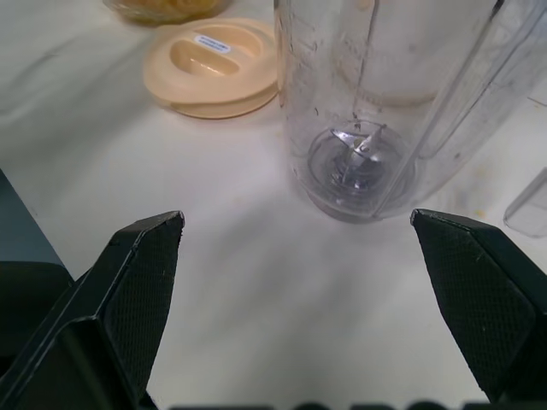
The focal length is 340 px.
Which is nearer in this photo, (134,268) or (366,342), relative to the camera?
(134,268)

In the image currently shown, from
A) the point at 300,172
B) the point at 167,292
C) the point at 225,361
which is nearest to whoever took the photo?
the point at 167,292

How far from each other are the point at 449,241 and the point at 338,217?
13.7 centimetres

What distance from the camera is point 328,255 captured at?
0.669 feet

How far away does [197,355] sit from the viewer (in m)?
0.173

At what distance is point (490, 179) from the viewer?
9.21 inches

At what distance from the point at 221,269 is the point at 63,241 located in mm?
105

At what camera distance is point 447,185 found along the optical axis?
231 millimetres

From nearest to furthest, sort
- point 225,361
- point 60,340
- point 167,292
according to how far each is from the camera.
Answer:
point 60,340 < point 167,292 < point 225,361

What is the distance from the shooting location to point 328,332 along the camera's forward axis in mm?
178

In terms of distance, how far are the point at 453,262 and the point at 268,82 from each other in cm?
22.4

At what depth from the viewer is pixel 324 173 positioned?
0.701 feet

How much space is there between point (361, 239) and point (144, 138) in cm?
17.8

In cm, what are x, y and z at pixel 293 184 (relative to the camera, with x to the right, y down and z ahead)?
(1.6, -1.4, 23.6)

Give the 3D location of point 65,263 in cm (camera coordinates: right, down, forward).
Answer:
(-12.6, 3.6, 20.6)

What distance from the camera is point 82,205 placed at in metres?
0.229

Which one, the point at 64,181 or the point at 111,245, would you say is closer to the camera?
the point at 111,245

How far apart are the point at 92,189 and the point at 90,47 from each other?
0.611 feet

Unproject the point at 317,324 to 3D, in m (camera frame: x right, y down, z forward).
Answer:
(0.025, 0.064, 0.181)

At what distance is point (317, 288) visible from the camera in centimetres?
19.2

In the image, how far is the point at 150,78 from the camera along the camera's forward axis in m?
0.275

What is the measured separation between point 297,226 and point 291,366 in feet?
0.269

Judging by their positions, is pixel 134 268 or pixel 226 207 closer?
pixel 134 268
